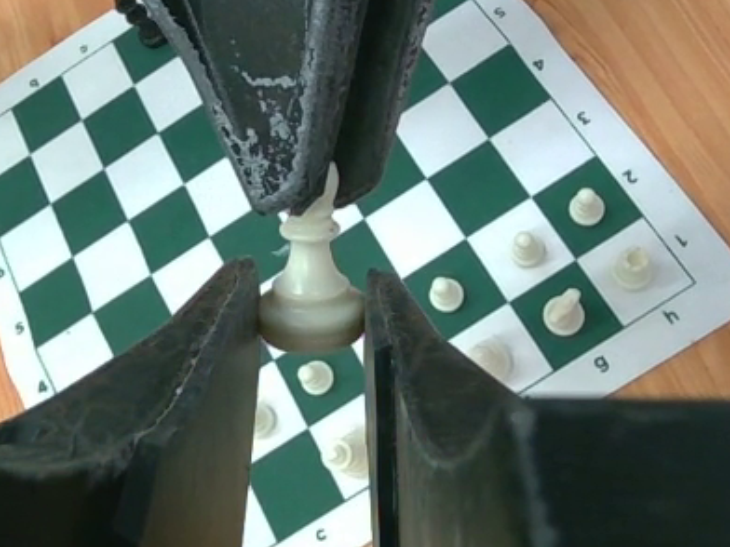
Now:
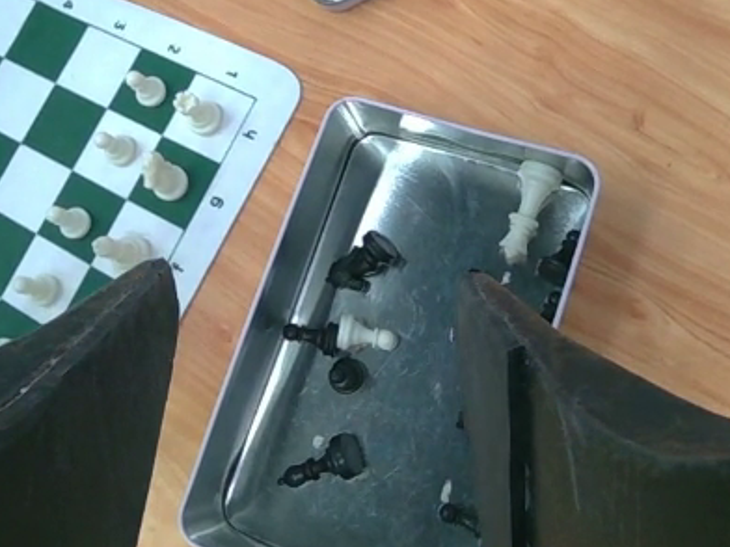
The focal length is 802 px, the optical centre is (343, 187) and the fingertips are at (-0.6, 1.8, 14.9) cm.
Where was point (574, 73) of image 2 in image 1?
out of view
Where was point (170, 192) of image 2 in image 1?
[561, 327]
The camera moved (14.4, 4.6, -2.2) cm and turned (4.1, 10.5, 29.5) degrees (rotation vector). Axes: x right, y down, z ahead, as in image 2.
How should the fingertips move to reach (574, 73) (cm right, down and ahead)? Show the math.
Same point in image 1: out of view, so can't triangulate
Estimated depth ≈ 36.8 cm
Right of the camera = (x − centre x) × depth ÷ focal length = (574 − 343) × 36.8 ÷ 802 = 10.6 cm
Down from the camera = (y − centre y) × depth ÷ focal length = (73 − 187) × 36.8 ÷ 802 = -5.2 cm
Offset = (right, down, depth) − fingertips = (10.6, -5.2, 36.8) − (-0.6, 1.8, 14.9) = (11.2, -7.0, 21.9) cm
Is that point where the fingertips would close? no
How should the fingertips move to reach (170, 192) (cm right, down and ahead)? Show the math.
Same point in image 1: (561, 327)
Lens distortion: small
Corrected for the turn = (561, 327) rotated by (-4.1, -10.5, -29.5) degrees = (470, 292)
Shift in x = 470 − 170 = 300 px
Pixels from centre = 470 − 343 = 127 px
Depth = (focal length × move right − pixels from centre × move ahead) ÷ shift = (802 × 14.4 − 127 × (-2.2)) ÷ 300 = (11548.8 − (-279.4)) ÷ 300 = 11828.2 ÷ 300 = 39.4 cm
Right of the camera = (x − centre x) × depth ÷ focal length = (170 − 343) × 39.4 ÷ 802 = -8.5 cm
Down from the camera = (y − centre y) × depth ÷ focal length = (192 − 187) × 39.4 ÷ 802 = 0.2 cm
Offset = (right, down, depth) − fingertips = (-8.5, 0.2, 39.4) − (-0.6, 1.8, 14.9) = (-7.9, -1.6, 24.5) cm
Is that point where the fingertips would close? no
